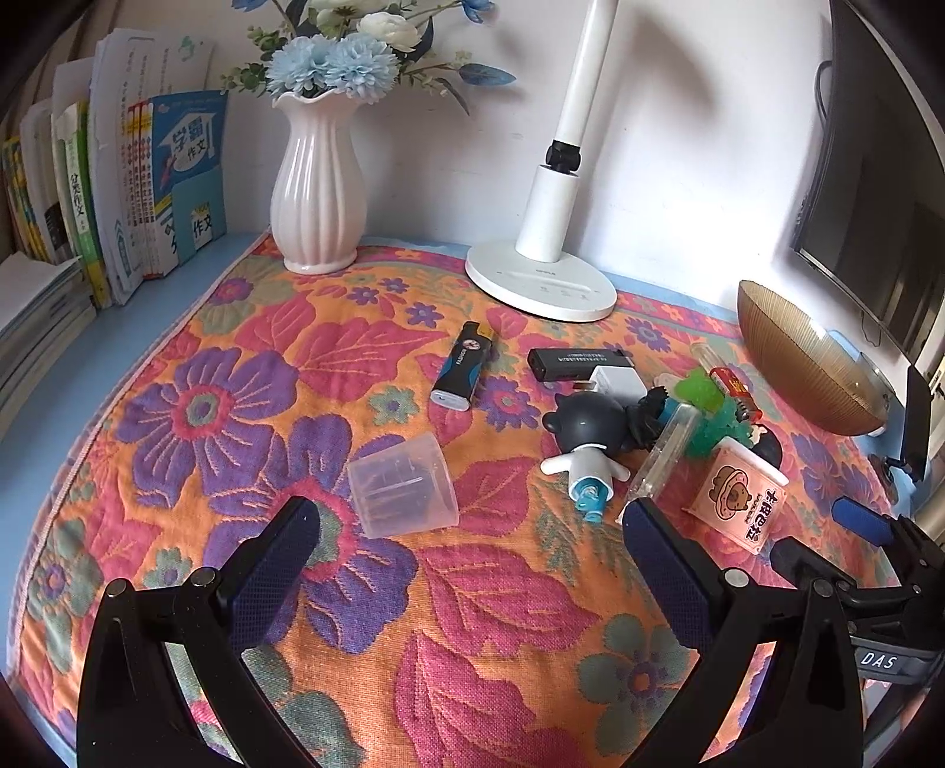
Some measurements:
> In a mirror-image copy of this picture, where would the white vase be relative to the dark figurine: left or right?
right
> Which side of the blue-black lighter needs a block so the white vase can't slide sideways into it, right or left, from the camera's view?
left
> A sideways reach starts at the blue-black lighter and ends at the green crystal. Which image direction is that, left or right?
right
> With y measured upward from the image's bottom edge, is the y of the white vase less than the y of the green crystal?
no
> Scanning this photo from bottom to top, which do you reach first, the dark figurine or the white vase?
the dark figurine
